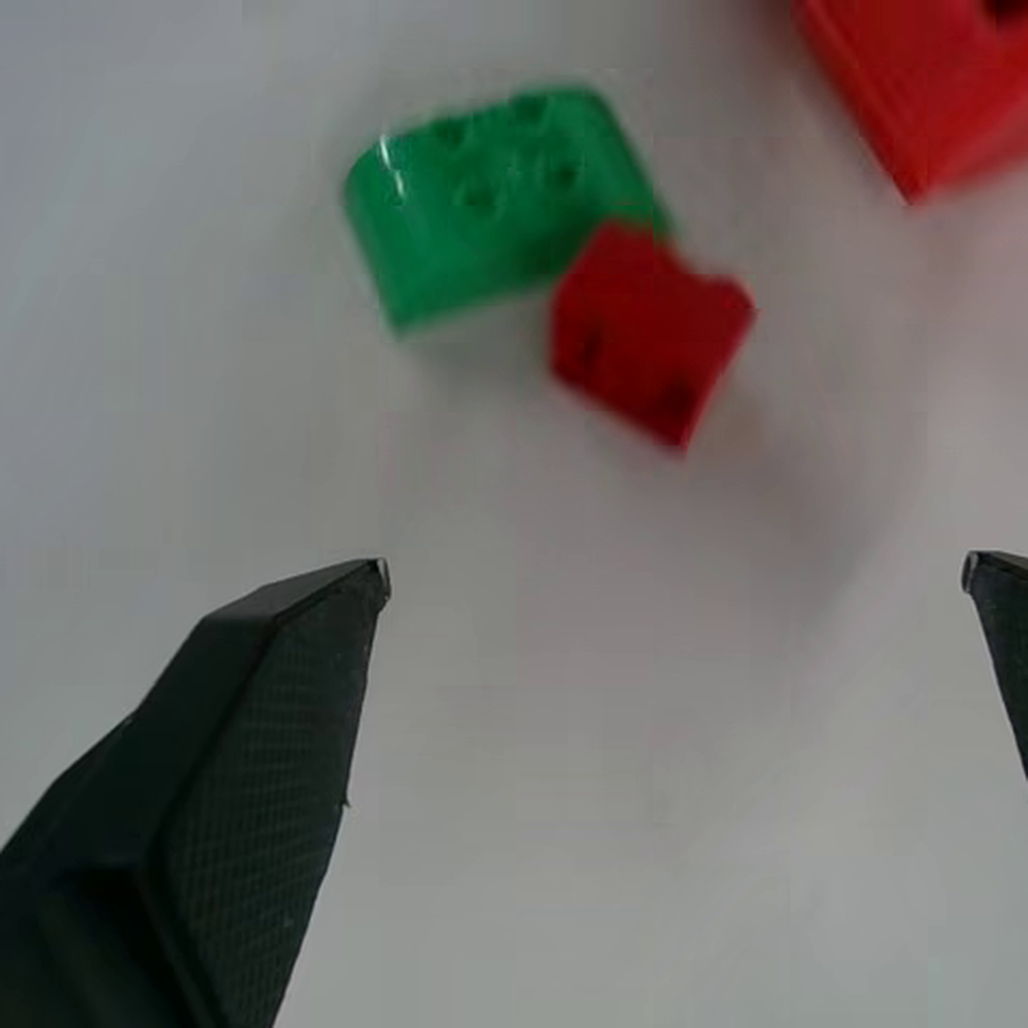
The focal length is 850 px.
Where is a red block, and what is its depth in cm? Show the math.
Position in the image: (647, 333)
Edges: (559, 285), (719, 375)
Span in pixels = sqrt((719 - 559)^2 + (375 - 285)^2) = 184 px
Actual span: about 3.3 cm
Depth = focal length * actual span / span in pixels = 850 * 3.3 / 184 = 15.2 cm
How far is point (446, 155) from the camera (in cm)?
16.4
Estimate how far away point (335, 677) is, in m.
0.087
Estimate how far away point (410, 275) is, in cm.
16.2
